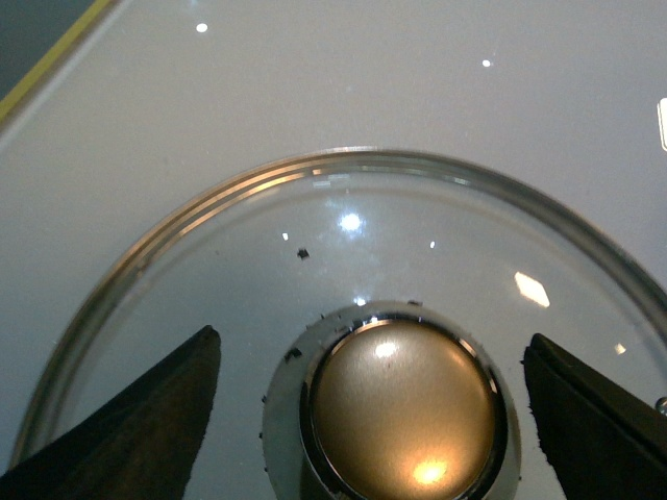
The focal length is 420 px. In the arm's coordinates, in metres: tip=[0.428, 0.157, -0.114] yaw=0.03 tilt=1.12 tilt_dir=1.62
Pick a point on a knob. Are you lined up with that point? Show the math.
Knob: pixel (405, 411)
Going straight down, the gripper lands at: (369, 343)
Offset right in the image ≈ 0.006 m
Offset up in the image ≈ -0.017 m
Image right, in the arm's axes = (cos(yaw), sin(yaw)) = (cos(0.03), sin(0.03)) = (1.000, 0.030)
Image up, in the arm's axes = (-sin(yaw), cos(yaw)) = (-0.030, 1.000)
Move = offset right · image right + offset up · image up = 0.006 · (1.000, 0.030) + (-0.017) · (-0.030, 1.000) = (0.007, -0.017) m
Target = tip + move = (0.428, 0.157) + (0.007, -0.017) = (0.435, 0.140) m
Length of the move = √(0.007² + (-0.017)²) = 0.018 m
Lined up (within 0.02 m)? 0.018 < 0.02, so yes
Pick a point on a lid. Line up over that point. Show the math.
Lid: pixel (210, 271)
Going straight down, the gripper lands at: (369, 343)
Offset right in the image ≈ -0.060 m
Offset up in the image ≈ 0.053 m
Image right, in the arm's axes = (cos(yaw), sin(yaw)) = (cos(0.03), sin(0.03)) = (1.000, 0.030)
Image up, in the arm's axes = (-sin(yaw), cos(yaw)) = (-0.030, 1.000)
Move = offset right · image right + offset up · image up = -0.060 · (1.000, 0.030) + 0.053 · (-0.030, 1.000) = (-0.062, 0.051) m
Target = tip + move = (0.428, 0.157) + (-0.062, 0.051) = (0.366, 0.208) m
Length of the move = √((-0.062)² + 0.051²) = 0.080 m
Lined up before moving (within 0.02 m)? 0.080 ≥ 0.02, so no
